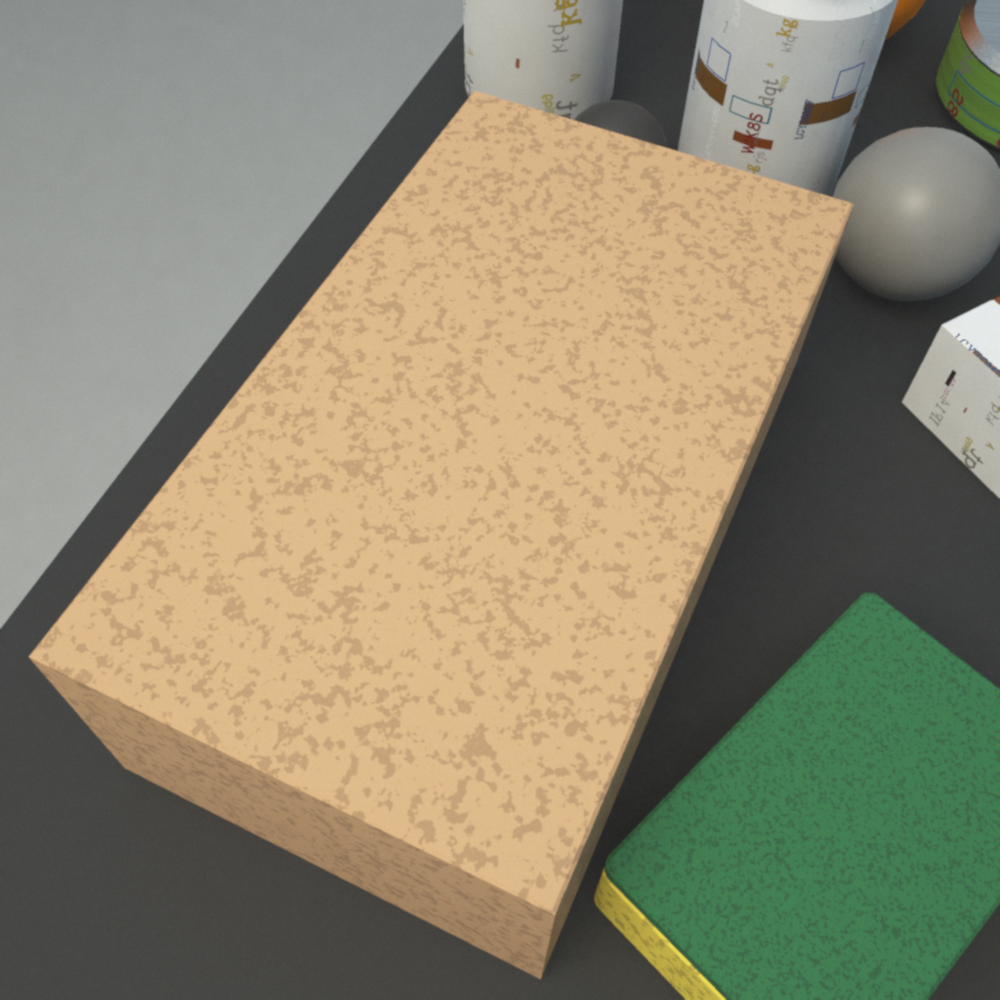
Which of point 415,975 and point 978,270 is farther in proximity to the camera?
point 978,270

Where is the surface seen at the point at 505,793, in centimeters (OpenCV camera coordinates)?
(0.1, 5.7, 20.3)

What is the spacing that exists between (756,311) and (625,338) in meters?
0.04

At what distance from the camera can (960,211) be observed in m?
0.33

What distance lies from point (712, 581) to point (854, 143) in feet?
0.71

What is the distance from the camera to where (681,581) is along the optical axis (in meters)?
0.23

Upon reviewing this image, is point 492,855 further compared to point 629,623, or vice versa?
point 629,623

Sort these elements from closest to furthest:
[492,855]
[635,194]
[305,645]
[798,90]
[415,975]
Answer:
[492,855]
[305,645]
[415,975]
[635,194]
[798,90]

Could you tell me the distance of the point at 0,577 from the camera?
129.5 centimetres

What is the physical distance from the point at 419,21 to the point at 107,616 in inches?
76.96

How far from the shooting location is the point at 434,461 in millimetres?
247

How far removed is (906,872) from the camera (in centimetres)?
23.0

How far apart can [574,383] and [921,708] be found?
11.4 cm

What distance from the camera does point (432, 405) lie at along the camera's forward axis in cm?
25.6

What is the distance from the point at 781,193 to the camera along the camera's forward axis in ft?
0.98

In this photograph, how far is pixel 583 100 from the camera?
0.41m

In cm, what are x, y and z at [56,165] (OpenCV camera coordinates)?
(-72.7, -54.9, 172.1)
